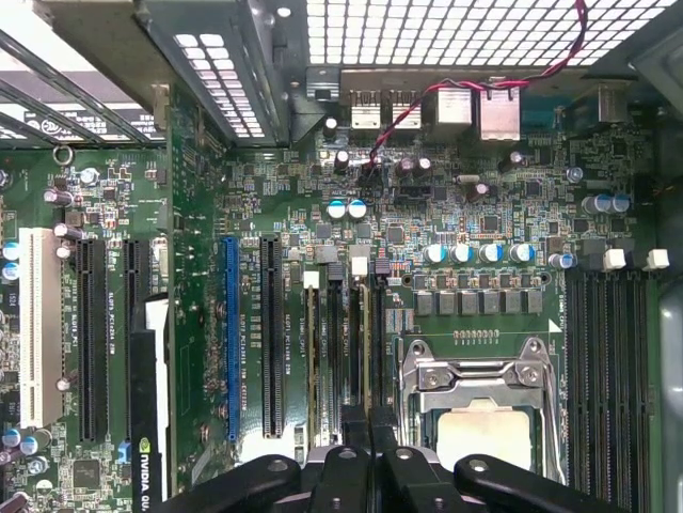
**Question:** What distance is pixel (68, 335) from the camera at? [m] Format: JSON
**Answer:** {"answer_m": 0.193}

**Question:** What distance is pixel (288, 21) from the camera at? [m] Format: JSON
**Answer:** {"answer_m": 0.131}

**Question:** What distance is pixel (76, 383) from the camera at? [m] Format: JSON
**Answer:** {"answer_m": 0.190}

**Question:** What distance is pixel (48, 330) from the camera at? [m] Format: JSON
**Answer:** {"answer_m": 0.183}

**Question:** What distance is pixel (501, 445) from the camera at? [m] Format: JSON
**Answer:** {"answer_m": 0.192}

